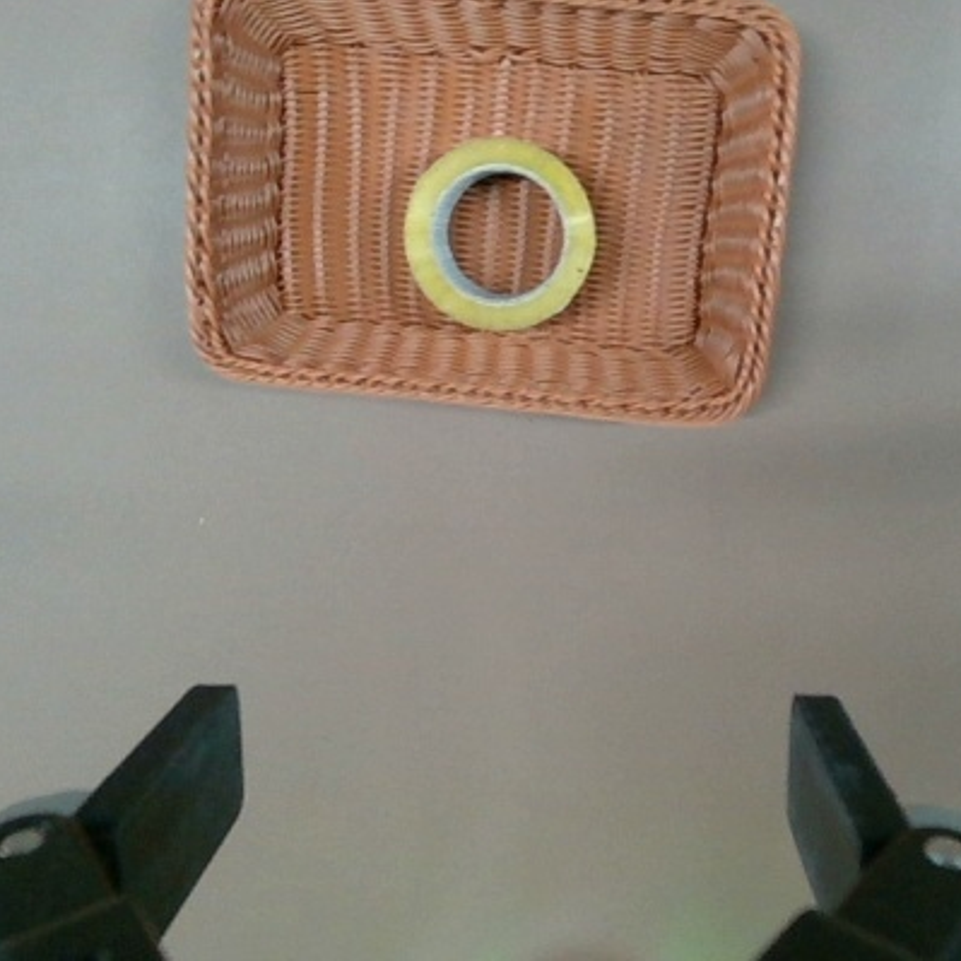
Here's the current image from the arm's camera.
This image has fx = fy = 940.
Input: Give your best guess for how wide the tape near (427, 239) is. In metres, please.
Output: 0.115 metres.
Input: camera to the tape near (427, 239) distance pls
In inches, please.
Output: 22.3 inches.
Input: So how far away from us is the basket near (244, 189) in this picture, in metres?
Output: 0.572 metres.
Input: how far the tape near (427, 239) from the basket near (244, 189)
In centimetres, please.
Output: 11.9 centimetres.
